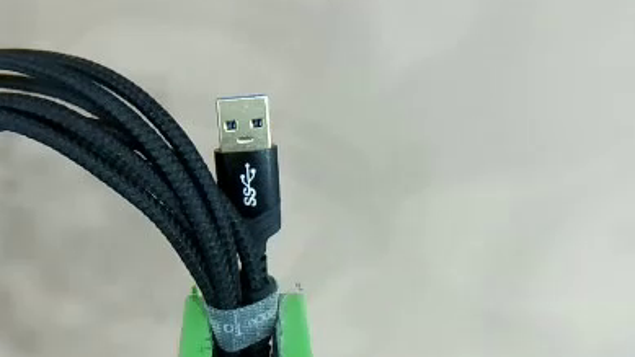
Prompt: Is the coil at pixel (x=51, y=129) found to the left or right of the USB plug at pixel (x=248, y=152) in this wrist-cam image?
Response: Left

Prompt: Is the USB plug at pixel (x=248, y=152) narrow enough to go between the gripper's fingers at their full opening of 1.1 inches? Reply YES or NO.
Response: YES

